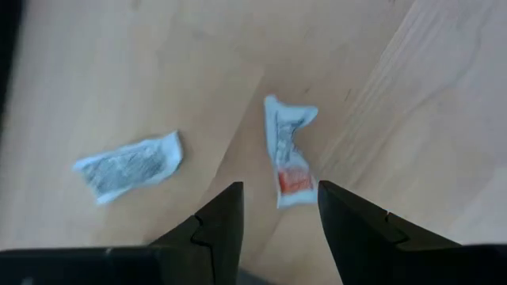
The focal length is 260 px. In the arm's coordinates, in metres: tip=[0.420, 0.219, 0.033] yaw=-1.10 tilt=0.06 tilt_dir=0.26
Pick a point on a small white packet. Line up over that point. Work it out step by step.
Small white packet: pixel (287, 118)
Going straight down, the gripper lands at: (274, 165)
Gap right in the picture ≈ 0.006 m
Gap up in the picture ≈ 0.026 m
Picture right, in the arm's axes = (cos(yaw), sin(yaw)) = (cos(-1.10), sin(-1.10)) = (0.454, -0.891)
Picture up, in the arm's axes = (-sin(yaw), cos(yaw)) = (0.891, 0.454)
Move = gap right * picture right + gap up * picture up = 0.006 * (0.454, -0.891) + 0.026 * (0.891, 0.454) = (0.026, 0.006) m
Goal = tip + move = (0.420, 0.219) + (0.026, 0.006) = (0.446, 0.225) m
Distance to move = sqrt(0.026^2 + 0.006^2) = 0.027 m
Lined up to begin with (within 0.02 m)? 0.027 >= 0.02, so no
